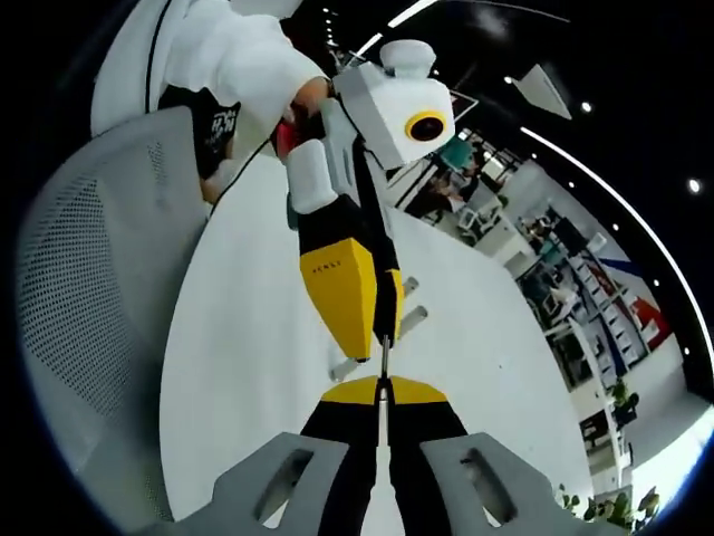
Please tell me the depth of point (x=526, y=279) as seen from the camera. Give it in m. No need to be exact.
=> 3.70 meters
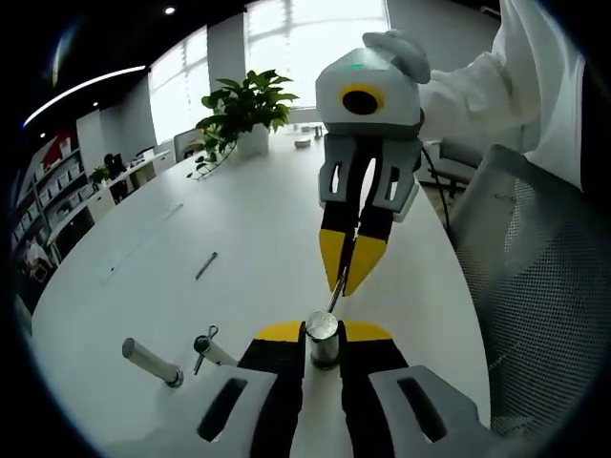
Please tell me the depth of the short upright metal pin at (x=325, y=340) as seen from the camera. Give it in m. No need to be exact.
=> 0.11 meters
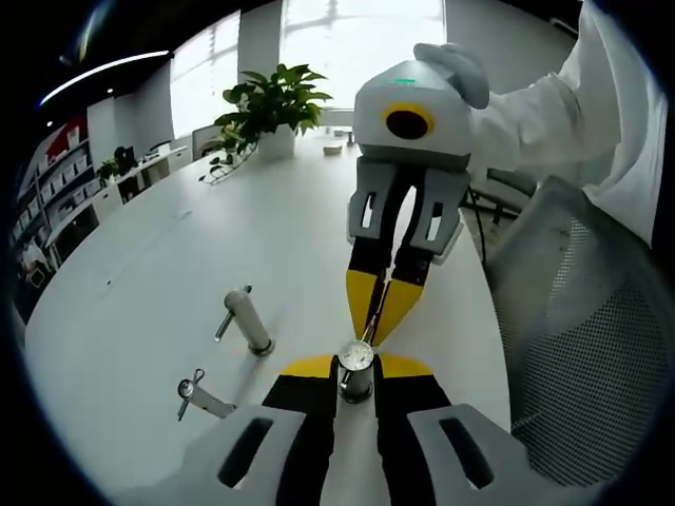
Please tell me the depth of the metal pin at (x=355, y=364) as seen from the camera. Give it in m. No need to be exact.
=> 0.11 meters
